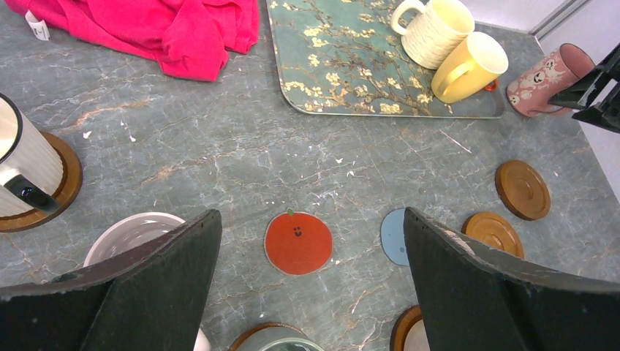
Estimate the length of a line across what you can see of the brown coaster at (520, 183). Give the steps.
Actual span: about 10.7 cm
Opposite edges: (505, 163), (541, 217)
Span in the image = sqrt((541 - 505)^2 + (217 - 163)^2) = 65 px
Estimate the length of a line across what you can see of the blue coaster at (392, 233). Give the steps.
Actual span: about 7.0 cm
Opposite edges: (391, 212), (395, 263)
Span in the image = sqrt((395 - 391)^2 + (263 - 212)^2) = 51 px
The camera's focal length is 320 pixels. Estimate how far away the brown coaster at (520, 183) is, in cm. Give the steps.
Depth = focal length * actual span / span in the image = 320 * 10.7 / 65 = 52.7 cm
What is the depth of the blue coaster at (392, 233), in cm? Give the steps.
Depth = focal length * actual span / span in the image = 320 * 7.0 / 51 = 43.9 cm
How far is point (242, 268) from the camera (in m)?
0.361
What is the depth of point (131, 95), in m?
0.397
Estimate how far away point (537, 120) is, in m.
0.650
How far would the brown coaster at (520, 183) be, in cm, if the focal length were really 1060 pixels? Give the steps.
Depth = focal length * actual span / span in the image = 1060 * 10.7 / 65 = 174.5 cm
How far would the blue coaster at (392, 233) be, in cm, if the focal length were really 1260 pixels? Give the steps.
Depth = focal length * actual span / span in the image = 1260 * 7.0 / 51 = 172.9 cm
